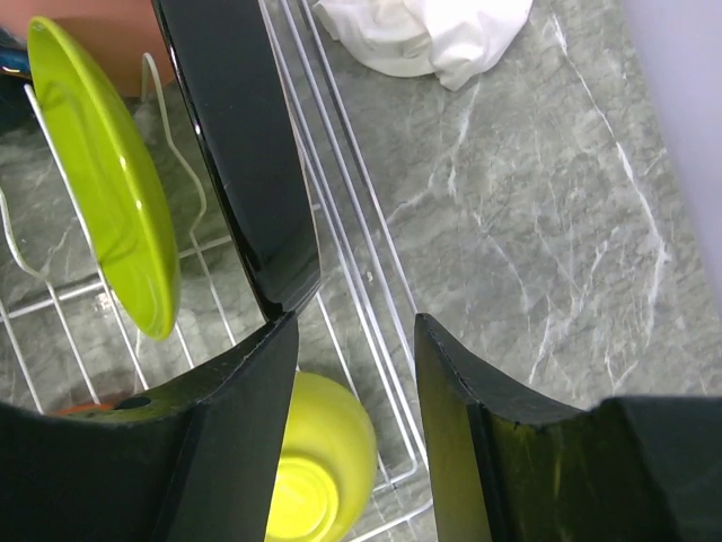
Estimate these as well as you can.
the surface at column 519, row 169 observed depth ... 33 cm
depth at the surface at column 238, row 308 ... 30 cm
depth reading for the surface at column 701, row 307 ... 36 cm
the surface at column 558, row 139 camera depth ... 34 cm
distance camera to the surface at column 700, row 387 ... 36 cm
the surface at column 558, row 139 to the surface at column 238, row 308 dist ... 27 cm
